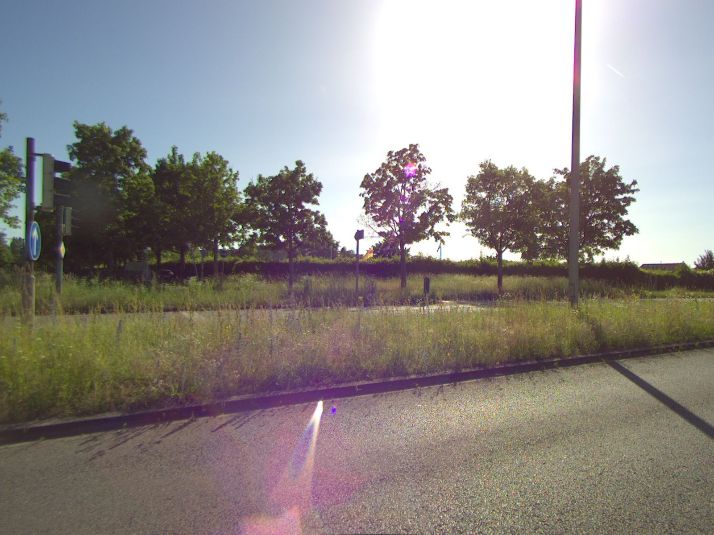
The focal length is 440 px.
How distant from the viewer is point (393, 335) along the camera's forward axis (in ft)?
21.3

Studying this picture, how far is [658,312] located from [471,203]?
2682 centimetres

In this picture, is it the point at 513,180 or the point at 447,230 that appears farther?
the point at 513,180

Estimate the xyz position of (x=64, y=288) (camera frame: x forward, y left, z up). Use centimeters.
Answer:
(1617, 1037, -73)

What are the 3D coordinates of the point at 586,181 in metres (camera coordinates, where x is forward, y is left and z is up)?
(38.60, -20.67, 7.48)

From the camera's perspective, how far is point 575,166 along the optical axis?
1060 cm

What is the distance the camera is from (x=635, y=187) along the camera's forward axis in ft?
123

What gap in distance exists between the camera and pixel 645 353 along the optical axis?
7.97 meters

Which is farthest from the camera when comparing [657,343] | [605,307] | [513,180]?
[513,180]

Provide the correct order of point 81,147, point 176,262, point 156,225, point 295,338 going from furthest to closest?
point 176,262 > point 156,225 > point 81,147 > point 295,338

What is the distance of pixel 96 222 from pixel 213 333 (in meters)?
33.4

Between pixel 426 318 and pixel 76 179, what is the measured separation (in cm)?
2970

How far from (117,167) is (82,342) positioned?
117 feet

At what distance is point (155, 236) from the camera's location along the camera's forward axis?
4271cm

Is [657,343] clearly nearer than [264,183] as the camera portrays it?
Yes

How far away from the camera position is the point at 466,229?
126 feet

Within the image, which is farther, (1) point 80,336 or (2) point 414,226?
(2) point 414,226

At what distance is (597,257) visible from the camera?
46.6m

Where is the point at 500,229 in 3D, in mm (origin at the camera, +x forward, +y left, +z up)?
(37232, -12372, 3102)

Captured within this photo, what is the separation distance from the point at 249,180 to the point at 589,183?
28.7 m

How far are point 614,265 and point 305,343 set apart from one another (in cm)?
4810

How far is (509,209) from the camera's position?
33493mm

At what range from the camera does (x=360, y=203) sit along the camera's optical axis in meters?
35.9
